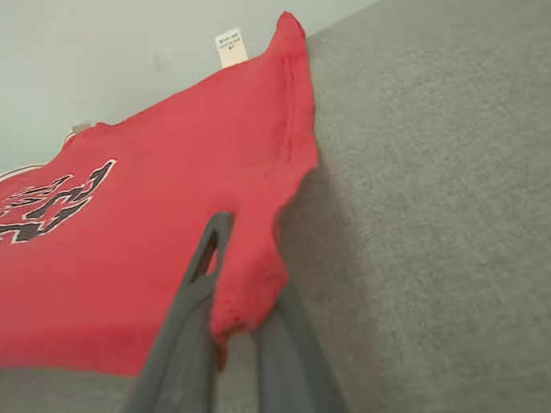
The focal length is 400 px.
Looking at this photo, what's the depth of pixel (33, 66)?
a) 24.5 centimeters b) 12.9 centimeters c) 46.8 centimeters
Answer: c) 46.8 centimeters
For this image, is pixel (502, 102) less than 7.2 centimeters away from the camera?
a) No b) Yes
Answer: a) No
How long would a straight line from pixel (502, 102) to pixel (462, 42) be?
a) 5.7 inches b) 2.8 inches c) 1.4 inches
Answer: b) 2.8 inches
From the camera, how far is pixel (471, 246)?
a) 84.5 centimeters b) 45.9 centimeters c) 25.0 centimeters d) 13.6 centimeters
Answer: d) 13.6 centimeters
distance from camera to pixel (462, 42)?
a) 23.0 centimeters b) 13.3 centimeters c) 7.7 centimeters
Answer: a) 23.0 centimeters
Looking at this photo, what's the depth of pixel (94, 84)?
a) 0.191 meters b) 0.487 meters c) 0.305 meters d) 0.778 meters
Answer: b) 0.487 meters
